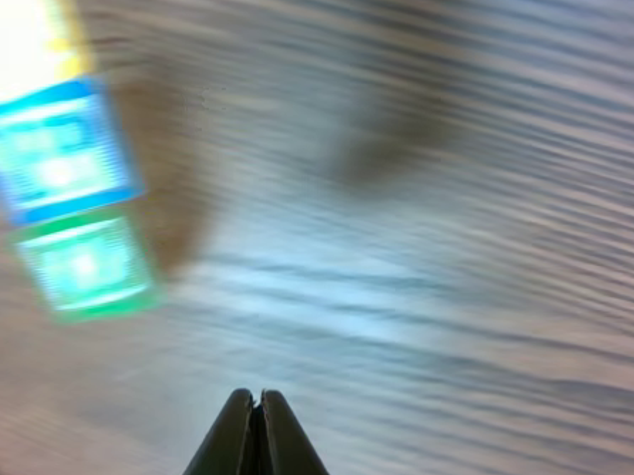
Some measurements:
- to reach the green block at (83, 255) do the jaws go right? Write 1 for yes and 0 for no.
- 0
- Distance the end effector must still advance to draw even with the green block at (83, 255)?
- Approx. 0.034 m
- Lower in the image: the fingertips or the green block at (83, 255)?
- The fingertips
